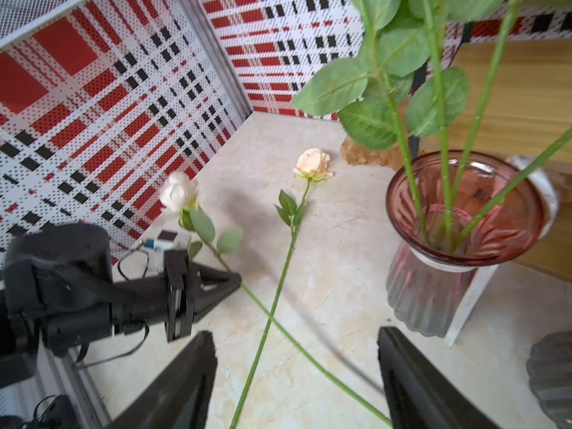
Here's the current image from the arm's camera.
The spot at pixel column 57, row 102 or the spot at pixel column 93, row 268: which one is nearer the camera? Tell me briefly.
The spot at pixel column 93, row 268 is the nearer one.
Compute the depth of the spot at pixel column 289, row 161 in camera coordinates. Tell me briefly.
About 23.6 in.
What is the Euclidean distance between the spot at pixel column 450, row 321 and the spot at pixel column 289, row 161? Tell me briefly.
Around 17.7 in.
